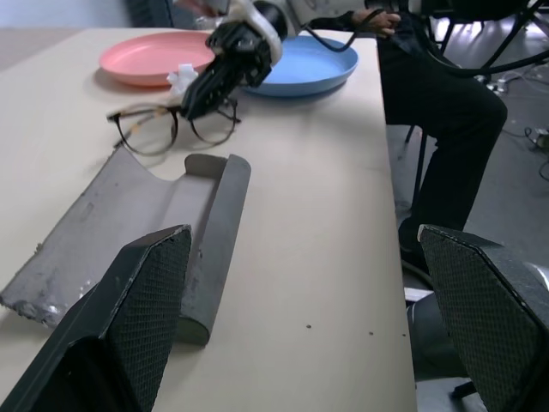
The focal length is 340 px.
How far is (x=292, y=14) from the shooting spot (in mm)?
357

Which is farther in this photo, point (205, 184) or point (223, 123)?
point (223, 123)

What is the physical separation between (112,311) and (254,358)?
0.15m

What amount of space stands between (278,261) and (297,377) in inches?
3.16

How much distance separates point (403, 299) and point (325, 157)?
16.5 centimetres

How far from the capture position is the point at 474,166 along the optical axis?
37.12 inches

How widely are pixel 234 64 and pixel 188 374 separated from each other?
0.27 metres

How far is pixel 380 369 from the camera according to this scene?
0.18 m

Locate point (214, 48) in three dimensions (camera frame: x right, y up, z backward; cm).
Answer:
(-5.8, 15.4, -32.6)

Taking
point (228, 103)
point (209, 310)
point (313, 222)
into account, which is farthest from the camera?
point (228, 103)

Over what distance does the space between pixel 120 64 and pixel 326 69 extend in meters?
0.32

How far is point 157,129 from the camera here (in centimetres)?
38.6

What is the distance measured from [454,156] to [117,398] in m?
1.05

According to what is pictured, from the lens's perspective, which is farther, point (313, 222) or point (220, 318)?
point (313, 222)

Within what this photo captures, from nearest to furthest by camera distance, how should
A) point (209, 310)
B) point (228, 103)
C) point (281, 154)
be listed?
point (209, 310) < point (281, 154) < point (228, 103)

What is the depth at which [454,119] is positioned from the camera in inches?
35.61

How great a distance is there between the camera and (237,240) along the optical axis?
10.12 inches

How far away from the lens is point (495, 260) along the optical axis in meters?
0.07

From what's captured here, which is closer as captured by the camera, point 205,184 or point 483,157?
point 205,184

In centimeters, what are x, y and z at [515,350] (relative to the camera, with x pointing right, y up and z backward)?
(4.5, -2.7, -6.2)

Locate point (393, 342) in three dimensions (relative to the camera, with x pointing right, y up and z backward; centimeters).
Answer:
(6.8, -7.8, -19.4)

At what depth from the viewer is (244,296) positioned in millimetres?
221

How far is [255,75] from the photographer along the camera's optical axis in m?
0.35
